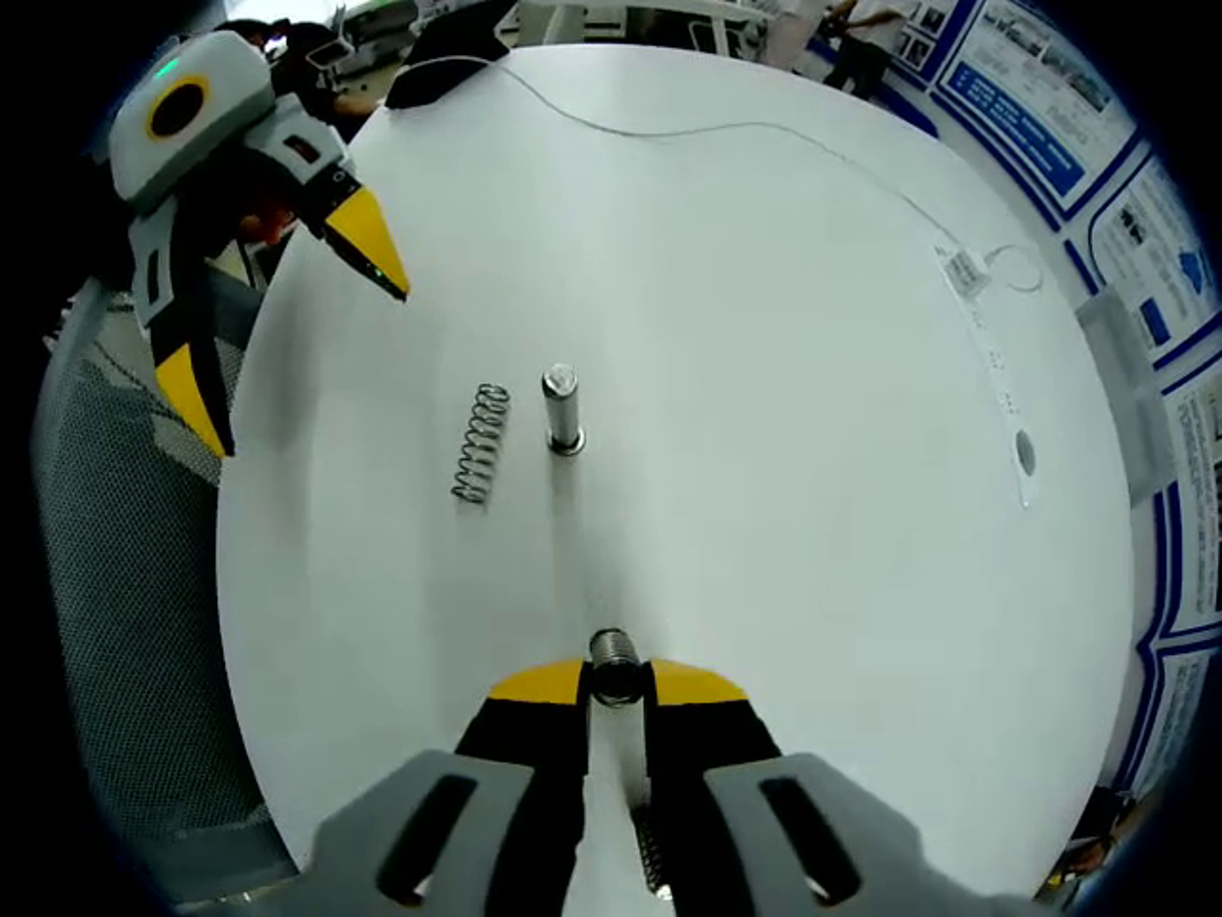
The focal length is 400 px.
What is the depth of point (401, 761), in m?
0.13
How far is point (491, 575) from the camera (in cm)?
16.1
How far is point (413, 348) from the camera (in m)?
0.18
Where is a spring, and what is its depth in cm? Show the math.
Pixel: (489, 411)
Edge pixels: (468, 502), (495, 385)
Size in the image = √((495 - 468)² + (502 - 385)²) = 120 px
Actual size ≈ 5.4 cm
Distance = focal length · actual size / size in the image = 400 · 5.4 / 120 = 18.0 cm
